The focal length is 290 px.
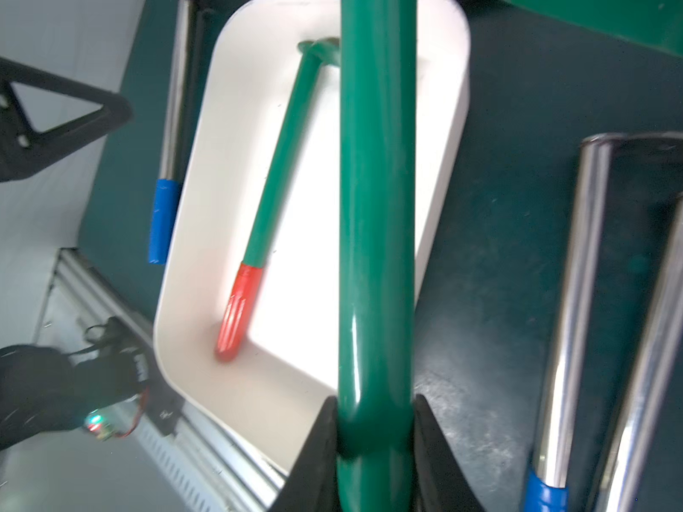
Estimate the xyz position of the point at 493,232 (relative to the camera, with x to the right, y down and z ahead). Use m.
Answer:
(0.135, -0.020, 0.241)

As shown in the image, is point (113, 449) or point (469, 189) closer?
point (469, 189)

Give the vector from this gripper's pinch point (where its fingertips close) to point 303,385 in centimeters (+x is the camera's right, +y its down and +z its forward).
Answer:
(-4.9, 8.2, 22.5)

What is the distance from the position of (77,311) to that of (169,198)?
30.5cm

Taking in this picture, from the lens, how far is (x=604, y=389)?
0.664ft

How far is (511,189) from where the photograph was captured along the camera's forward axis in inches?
9.27

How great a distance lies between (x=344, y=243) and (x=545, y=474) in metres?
0.25

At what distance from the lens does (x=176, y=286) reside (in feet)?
1.07

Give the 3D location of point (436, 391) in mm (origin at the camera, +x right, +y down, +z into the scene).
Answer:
(89, 116, 260)

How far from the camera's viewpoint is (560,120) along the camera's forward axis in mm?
220

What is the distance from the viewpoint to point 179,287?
0.33 m

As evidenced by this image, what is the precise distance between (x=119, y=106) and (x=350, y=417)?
257mm

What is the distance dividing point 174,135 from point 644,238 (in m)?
0.52

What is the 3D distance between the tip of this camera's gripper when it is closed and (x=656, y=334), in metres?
0.22

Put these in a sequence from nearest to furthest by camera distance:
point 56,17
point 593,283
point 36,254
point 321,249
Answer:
point 593,283 → point 321,249 → point 56,17 → point 36,254

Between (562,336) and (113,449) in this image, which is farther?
(113,449)

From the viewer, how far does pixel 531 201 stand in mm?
228

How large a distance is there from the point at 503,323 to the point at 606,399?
86mm

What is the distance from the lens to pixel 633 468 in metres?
0.18

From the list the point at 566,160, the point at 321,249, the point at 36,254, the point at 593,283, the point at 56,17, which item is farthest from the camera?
the point at 36,254

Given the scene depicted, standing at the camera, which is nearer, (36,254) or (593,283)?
(593,283)

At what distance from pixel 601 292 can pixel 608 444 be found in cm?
10.4

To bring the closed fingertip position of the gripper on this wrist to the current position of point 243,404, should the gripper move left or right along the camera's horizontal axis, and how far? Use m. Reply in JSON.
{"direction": "left", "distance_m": 0.106}

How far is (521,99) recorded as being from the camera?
234mm

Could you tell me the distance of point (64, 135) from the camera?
0.20 meters

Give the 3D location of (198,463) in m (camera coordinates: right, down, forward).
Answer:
(-0.182, 0.250, 0.397)

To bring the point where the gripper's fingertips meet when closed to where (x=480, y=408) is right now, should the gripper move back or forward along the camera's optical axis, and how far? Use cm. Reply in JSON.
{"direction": "forward", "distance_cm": 14.6}
